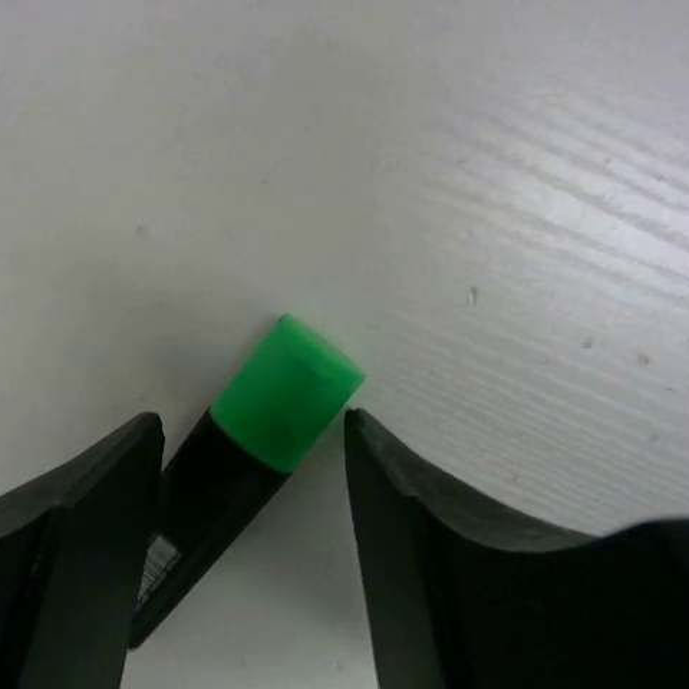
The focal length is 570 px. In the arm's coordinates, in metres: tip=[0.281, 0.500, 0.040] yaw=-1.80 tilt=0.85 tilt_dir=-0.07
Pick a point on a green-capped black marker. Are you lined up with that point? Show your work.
Green-capped black marker: pixel (293, 386)
Going straight down, the gripper lands at: (252, 421)
Offset right in the picture ~ 0.012 m
Offset up in the picture ~ 0.010 m
Picture right, in the arm's axes = (cos(yaw), sin(yaw)) = (cos(-1.80), sin(-1.80)) = (-0.227, -0.974)
Picture up, in the arm's axes = (-sin(yaw), cos(yaw)) = (0.974, -0.227)
Move = offset right * picture right + offset up * picture up = 0.012 * (-0.227, -0.974) + 0.010 * (0.974, -0.227) = (0.007, -0.014) m
New position = tip + move = (0.281, 0.500) + (0.007, -0.014) = (0.288, 0.486) m
Length of the move = sqrt(0.007**2 + (-0.014)**2) = 0.016 m
Lined up (within 0.02 m)? 0.016 < 0.02, so yes
